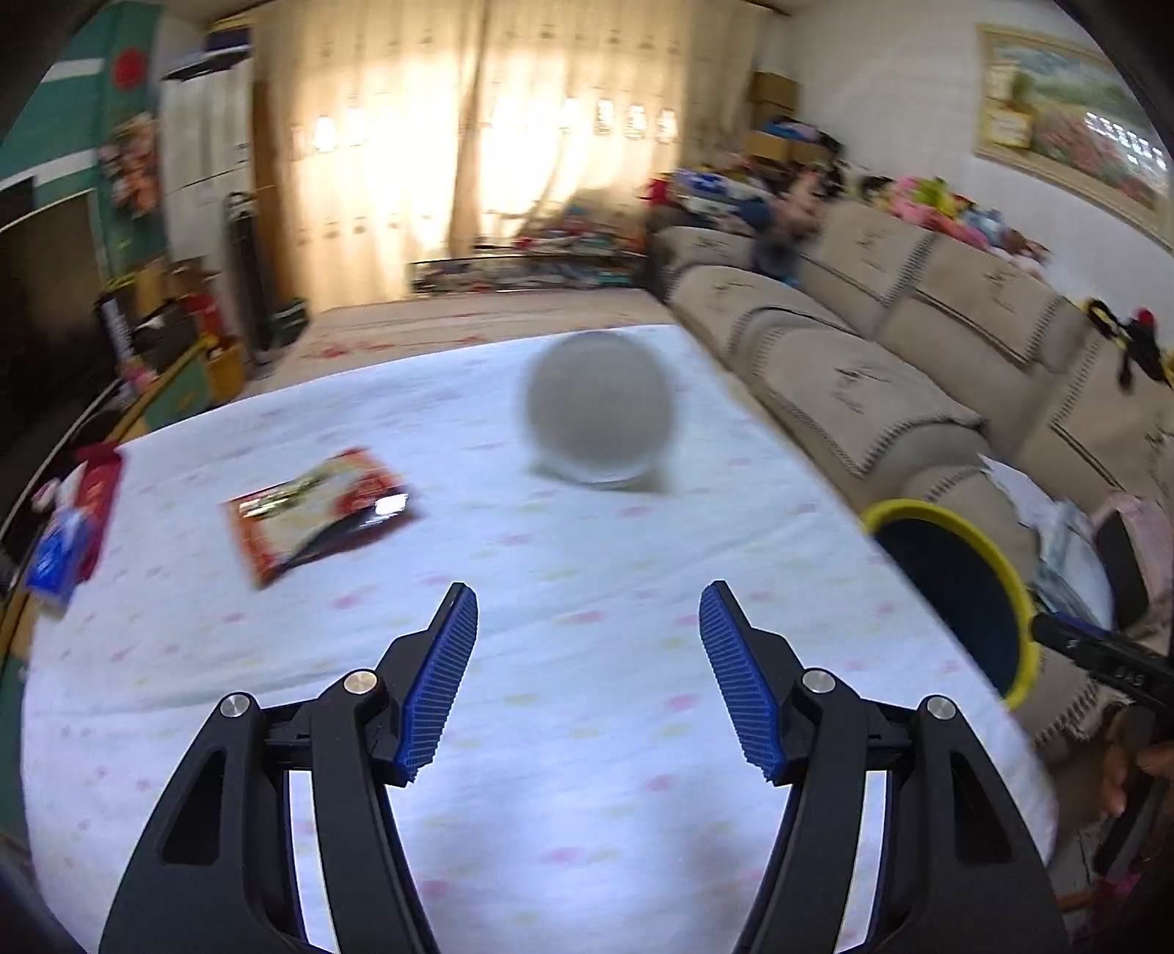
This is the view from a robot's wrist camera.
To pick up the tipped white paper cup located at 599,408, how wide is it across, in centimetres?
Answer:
8.9 cm
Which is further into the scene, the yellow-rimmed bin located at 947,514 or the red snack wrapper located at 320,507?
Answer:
The yellow-rimmed bin is further.
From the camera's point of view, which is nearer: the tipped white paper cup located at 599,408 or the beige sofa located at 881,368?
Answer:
The tipped white paper cup, I think.
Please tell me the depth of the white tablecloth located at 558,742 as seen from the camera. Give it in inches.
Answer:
Around 6.3 in.
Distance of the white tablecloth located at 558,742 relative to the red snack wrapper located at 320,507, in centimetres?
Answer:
They're about 18.6 cm apart.
